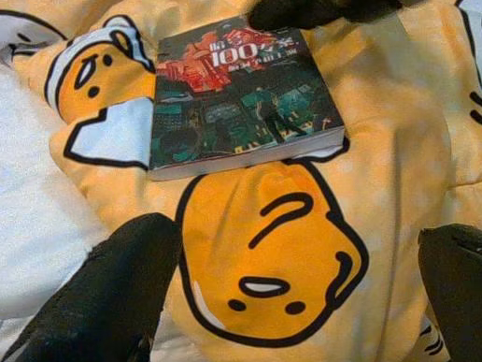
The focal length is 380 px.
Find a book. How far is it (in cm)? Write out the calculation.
Pixel: (244, 100)
Edge pixels: (154, 108), (320, 76)
Size in pixels = √((320 − 154)² + (108 − 76)²) = 169 px
True size ≈ 13.6 cm
Depth = focal length × true size ÷ size in pixels = 380 × 13.6 ÷ 169 = 30.6 cm
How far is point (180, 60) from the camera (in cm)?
34.9
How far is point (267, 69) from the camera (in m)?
0.320
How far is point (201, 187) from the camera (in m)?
0.267
